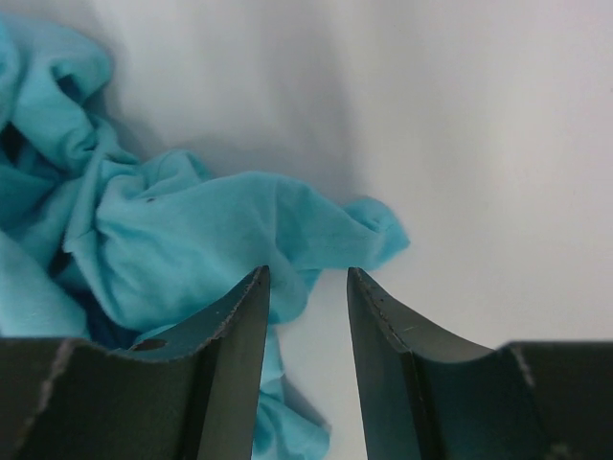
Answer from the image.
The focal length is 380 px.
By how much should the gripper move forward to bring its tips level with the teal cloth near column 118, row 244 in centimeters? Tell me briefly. Close to 1.3 cm.
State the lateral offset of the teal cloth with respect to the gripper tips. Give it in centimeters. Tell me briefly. Close to 8.0 cm left.
